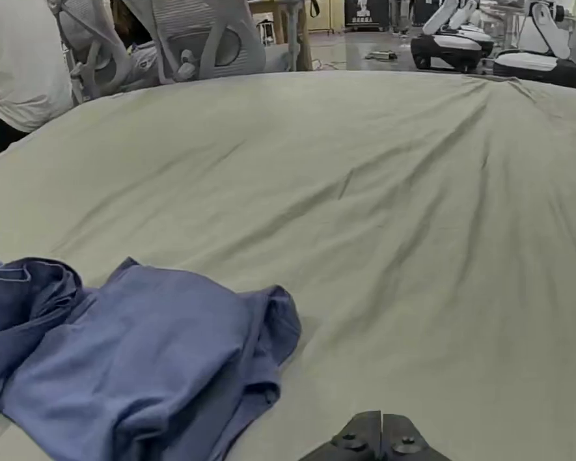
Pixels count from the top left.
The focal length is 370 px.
Could you estimate how far the surface at (474, 460) is from the camera? A rough figure will do.
Answer: Roughly 15 centimeters.
I want to know how far the surface at (150, 121) is from the camera. A rough figure will do.
Answer: Looks like 81 centimeters.
What distance is there between the surface at (561, 436) and the surface at (474, 460)? A rough figure will do.
Answer: Around 5 centimeters, point to point.
